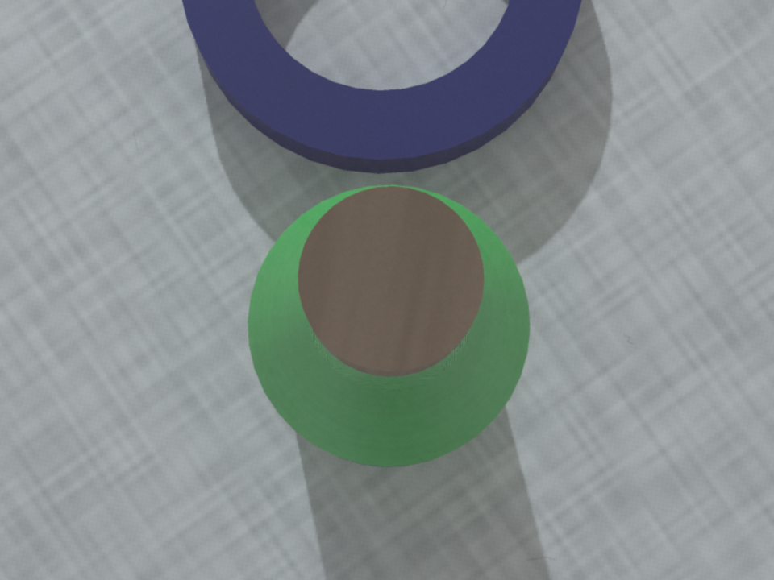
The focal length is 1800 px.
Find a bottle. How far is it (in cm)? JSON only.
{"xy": [389, 325], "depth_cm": 28.8}
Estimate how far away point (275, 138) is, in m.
0.517
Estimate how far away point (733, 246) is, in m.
0.522
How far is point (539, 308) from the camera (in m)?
0.520
